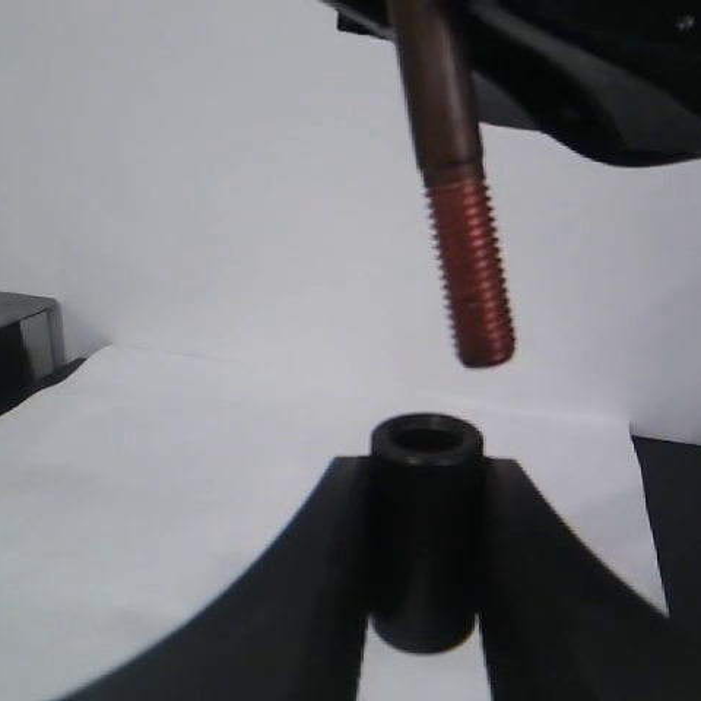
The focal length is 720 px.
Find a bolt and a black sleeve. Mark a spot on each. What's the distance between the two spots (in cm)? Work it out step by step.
Bolt: at (463, 232), depth ≈ 10.7 cm
Black sleeve: at (424, 548), depth ≈ 10.4 cm
Gap across the image ≈ 4.6 cm
Depth gap = 10.7 − 10.4 = 0.3 cm
Straight-line distance = √(gap across the image² + depth gap²) = √(4.6² + 0.3²) = 4.6 cm
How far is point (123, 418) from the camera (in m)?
0.658
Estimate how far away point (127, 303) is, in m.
0.771
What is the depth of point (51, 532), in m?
0.514
